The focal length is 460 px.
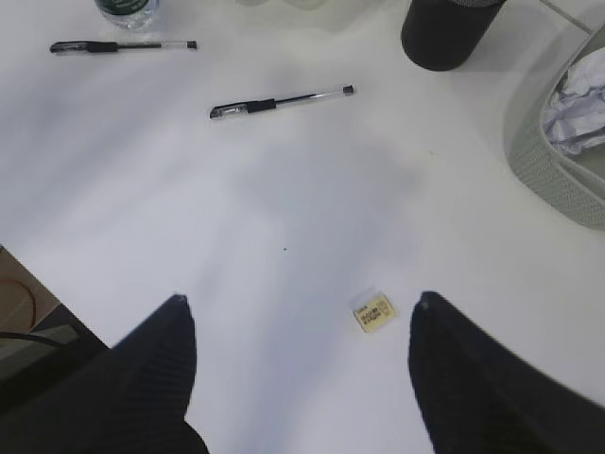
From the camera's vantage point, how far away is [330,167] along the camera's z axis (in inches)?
18.43

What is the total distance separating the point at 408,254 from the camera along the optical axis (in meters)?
0.446

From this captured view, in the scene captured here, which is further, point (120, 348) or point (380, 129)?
point (380, 129)

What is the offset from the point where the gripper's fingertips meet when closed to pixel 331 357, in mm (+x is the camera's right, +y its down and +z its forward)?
(26, 109, 300)

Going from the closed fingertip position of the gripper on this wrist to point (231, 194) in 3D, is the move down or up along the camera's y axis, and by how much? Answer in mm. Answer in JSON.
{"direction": "up", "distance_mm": 39}

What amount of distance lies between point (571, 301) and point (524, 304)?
4.5 cm

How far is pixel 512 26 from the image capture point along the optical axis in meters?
0.513

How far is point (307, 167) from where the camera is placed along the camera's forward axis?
0.468m

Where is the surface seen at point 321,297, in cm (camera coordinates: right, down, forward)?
(1.6, 8.3, 43.5)

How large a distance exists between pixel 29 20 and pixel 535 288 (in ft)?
1.941

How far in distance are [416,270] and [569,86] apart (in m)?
0.216

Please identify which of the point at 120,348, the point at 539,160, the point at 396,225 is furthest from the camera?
the point at 396,225

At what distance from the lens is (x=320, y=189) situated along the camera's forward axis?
46.2 centimetres

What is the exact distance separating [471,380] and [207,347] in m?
0.372

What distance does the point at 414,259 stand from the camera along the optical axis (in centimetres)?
44.5

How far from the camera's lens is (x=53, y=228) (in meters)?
0.449

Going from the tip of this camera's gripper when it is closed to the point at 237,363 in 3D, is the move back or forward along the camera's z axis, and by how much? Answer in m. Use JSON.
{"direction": "forward", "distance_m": 0.298}

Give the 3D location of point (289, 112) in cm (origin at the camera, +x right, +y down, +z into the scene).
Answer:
(-1.5, -10.1, 48.4)

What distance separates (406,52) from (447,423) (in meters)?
0.464

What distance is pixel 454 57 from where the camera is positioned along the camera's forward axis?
0.474 metres

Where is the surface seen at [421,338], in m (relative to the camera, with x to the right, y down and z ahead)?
(0.027, 0.030, 0.109)

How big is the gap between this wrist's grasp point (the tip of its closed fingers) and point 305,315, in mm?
318

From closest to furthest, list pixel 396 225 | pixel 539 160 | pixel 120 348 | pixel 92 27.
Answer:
pixel 120 348, pixel 539 160, pixel 396 225, pixel 92 27

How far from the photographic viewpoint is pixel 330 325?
428 millimetres

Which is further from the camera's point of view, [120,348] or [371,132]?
[371,132]

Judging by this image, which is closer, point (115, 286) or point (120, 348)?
point (120, 348)

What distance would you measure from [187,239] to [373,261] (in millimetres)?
180
